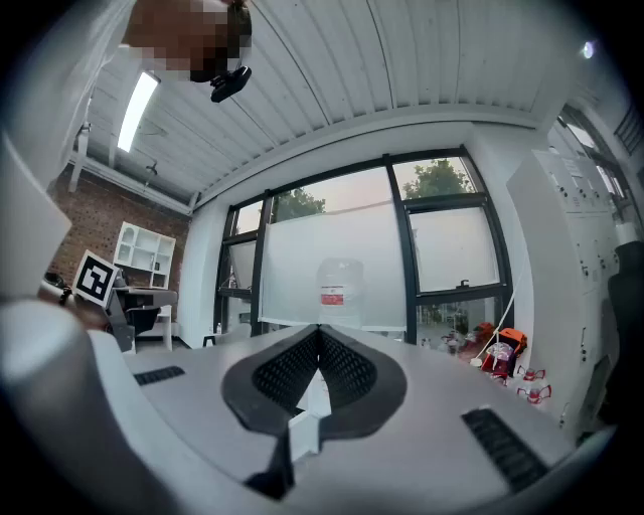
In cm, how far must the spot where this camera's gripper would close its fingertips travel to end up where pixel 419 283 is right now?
128.3

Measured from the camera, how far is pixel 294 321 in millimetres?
1541

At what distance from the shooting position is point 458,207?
42.72 inches

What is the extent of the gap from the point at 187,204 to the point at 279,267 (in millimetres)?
2763

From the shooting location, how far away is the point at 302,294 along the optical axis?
1.573 m

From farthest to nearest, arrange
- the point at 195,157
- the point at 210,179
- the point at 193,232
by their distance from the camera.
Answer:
the point at 193,232 > the point at 210,179 > the point at 195,157

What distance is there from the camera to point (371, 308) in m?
1.258

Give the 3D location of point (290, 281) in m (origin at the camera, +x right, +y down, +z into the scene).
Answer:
(-0.363, 0.329, 1.673)

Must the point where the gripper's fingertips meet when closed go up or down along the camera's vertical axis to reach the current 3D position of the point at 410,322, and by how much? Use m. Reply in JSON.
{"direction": "down", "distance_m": 0.503}

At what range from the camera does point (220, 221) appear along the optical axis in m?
2.307

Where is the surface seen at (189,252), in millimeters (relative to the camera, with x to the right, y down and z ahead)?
(-2479, 19, 2310)

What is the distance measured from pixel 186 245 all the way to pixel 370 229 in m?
3.346

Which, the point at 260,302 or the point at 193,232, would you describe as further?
the point at 193,232

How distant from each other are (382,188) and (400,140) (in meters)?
0.572

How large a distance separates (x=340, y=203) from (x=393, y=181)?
24.09 inches

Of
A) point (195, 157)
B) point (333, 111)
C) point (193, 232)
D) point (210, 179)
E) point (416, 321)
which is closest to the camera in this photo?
point (416, 321)

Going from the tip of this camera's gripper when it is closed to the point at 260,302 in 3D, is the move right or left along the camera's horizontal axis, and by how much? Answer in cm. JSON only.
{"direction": "left", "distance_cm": 75.8}

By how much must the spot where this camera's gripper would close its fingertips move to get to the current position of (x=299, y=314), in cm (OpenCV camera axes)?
(-23.9, 61.0, 143.0)

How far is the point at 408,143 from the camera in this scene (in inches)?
50.93

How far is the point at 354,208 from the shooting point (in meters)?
1.552

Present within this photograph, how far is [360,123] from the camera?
125.2cm

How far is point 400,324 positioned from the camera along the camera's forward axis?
1.121m

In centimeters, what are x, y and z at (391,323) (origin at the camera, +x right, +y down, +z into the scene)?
(58.8, 60.6, 115.5)

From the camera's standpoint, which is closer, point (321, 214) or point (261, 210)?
point (321, 214)

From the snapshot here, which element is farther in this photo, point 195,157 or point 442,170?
point 195,157

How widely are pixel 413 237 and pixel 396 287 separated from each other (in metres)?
0.445

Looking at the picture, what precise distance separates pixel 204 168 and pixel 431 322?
3525mm
